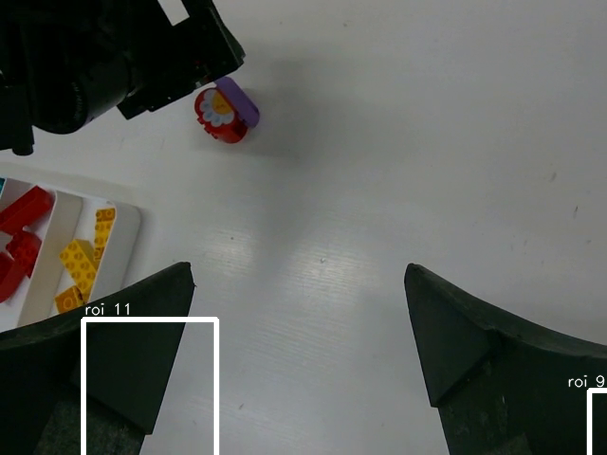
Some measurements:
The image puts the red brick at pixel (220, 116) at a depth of 42 cm.
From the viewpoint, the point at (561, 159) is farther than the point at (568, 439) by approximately 29 cm.
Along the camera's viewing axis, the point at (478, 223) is 36 cm out.
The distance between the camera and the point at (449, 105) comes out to 38 cm.
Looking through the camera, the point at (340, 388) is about 37 cm away.
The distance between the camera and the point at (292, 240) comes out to 40 cm.
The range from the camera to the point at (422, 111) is 39 cm.
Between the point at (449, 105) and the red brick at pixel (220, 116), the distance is 25 cm.
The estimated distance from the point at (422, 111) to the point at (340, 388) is 29 cm.
